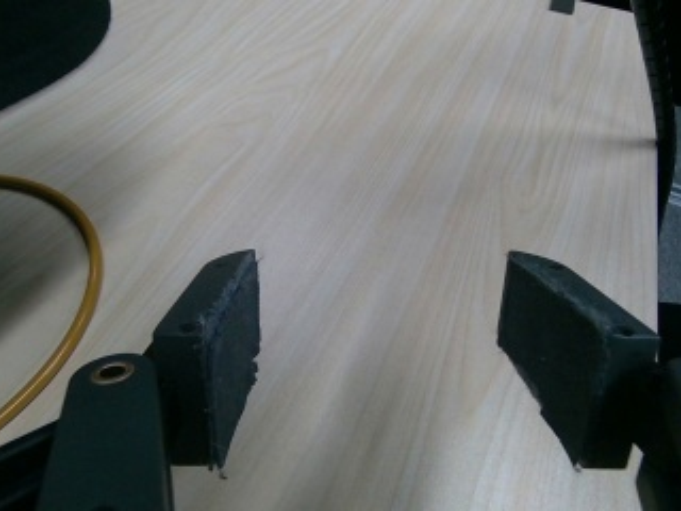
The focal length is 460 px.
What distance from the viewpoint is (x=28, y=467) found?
0.200ft

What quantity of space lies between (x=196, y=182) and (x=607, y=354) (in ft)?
0.730

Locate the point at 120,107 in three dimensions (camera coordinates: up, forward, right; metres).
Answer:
(0.093, 0.289, -0.138)

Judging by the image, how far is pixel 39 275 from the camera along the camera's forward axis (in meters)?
0.206

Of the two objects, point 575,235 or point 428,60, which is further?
point 428,60

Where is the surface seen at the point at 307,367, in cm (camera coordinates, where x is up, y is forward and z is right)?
(-4.5, 18.6, -1.3)

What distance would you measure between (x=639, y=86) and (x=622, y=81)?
12 mm

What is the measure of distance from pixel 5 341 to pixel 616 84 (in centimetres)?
41.0

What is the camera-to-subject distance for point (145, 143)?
268 millimetres

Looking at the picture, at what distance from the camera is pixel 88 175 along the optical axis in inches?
9.77

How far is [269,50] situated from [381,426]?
0.285m

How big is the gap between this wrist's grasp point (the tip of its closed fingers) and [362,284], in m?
0.100

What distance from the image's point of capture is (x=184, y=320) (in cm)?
7.3

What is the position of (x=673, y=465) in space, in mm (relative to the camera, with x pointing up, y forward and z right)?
(-28, 61, 45)

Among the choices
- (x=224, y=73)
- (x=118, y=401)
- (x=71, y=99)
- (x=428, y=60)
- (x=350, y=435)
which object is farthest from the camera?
(x=428, y=60)

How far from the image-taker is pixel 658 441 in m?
0.065

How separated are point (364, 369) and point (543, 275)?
0.365 feet

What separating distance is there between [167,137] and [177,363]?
233 millimetres

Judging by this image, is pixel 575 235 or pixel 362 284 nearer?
pixel 362 284

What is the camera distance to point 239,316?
86 millimetres

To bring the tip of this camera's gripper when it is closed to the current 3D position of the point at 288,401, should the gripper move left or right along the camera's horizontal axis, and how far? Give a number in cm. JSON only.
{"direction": "left", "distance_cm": 3.0}

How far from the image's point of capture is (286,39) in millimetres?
356

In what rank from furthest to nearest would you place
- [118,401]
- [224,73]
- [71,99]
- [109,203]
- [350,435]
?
1. [224,73]
2. [71,99]
3. [109,203]
4. [350,435]
5. [118,401]

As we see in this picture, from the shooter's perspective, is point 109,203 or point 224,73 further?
point 224,73

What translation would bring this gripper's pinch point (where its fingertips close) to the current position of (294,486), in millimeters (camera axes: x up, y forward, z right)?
(-72, 44, -25)

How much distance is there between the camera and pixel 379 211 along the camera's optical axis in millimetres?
244

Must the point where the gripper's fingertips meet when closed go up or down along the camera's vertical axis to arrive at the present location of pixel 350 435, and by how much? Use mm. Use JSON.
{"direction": "down", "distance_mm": 59}
